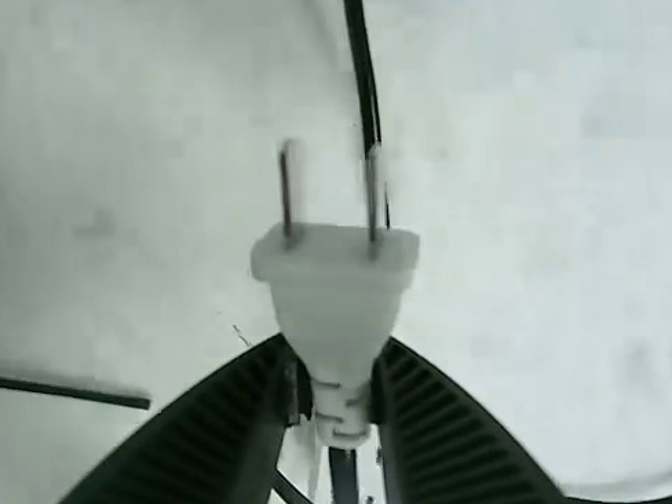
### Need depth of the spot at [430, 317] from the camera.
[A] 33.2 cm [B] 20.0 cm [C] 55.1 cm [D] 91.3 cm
B

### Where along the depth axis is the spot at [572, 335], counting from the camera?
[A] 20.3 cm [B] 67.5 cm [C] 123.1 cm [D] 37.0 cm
A

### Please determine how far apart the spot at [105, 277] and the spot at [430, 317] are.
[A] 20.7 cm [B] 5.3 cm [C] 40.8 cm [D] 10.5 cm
D

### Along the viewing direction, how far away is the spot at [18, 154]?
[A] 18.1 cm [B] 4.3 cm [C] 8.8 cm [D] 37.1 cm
A

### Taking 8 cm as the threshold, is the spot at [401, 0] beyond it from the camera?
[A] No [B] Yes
B

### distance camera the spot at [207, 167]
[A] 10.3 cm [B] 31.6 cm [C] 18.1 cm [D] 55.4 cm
C

